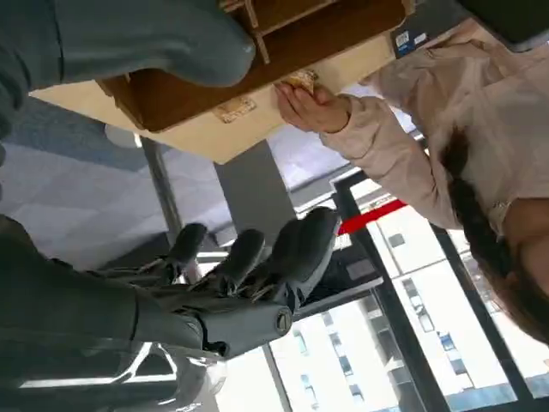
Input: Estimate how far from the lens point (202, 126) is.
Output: Somewhere near 53.8 centimetres.
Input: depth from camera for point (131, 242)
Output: It's roughly 320.5 centimetres from the lens.
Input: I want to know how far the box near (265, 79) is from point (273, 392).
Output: 371.5 centimetres or so.
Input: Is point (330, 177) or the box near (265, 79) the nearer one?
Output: The box near (265, 79), it seems.
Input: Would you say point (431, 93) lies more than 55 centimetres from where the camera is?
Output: yes
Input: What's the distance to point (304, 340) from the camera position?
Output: 359.8 centimetres from the camera.
